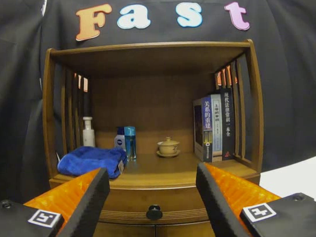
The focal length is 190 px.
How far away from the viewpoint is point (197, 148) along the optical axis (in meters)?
0.734

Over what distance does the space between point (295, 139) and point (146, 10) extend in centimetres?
176.7

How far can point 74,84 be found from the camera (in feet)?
2.117

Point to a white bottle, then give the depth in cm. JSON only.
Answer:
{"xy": [88, 132], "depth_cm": 69.6}

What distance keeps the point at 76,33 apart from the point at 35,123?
0.845 metres

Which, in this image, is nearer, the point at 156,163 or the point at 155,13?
the point at 156,163

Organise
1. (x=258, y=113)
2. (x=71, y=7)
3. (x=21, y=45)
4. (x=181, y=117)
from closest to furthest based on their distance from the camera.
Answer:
(x=258, y=113)
(x=181, y=117)
(x=21, y=45)
(x=71, y=7)

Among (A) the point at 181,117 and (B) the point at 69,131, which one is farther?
(A) the point at 181,117

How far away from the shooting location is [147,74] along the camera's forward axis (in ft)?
2.591

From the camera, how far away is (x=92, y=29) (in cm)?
125.7

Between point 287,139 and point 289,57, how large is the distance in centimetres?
84.0

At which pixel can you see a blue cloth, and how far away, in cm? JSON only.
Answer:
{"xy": [90, 160], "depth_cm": 51.6}

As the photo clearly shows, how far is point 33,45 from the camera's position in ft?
3.579

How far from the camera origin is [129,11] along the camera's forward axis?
1295 mm

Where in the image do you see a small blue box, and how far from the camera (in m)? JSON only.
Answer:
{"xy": [129, 142], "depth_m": 0.714}

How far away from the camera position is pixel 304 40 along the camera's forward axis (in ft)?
3.855

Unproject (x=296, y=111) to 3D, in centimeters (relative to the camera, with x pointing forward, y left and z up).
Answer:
(131.1, -117.9, 1.9)

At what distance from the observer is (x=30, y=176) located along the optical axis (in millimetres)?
986

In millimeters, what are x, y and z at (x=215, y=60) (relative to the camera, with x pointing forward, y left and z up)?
(632, -211, 234)

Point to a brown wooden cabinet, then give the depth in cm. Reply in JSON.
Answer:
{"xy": [151, 224], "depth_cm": 43.5}

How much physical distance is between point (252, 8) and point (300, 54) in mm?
697

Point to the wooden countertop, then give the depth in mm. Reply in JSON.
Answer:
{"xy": [168, 169], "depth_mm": 598}
